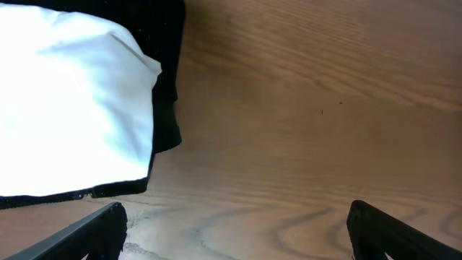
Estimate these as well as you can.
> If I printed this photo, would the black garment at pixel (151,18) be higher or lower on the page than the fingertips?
higher
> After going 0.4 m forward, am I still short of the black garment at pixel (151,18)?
nope
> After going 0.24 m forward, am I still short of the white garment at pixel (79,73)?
nope
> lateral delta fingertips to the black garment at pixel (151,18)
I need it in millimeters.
92 mm left
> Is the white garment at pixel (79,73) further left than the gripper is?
yep
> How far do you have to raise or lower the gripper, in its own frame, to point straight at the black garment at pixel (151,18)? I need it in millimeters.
70 mm up
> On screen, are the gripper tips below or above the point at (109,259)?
above
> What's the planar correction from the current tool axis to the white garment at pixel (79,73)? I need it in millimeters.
117 mm left; 33 mm up
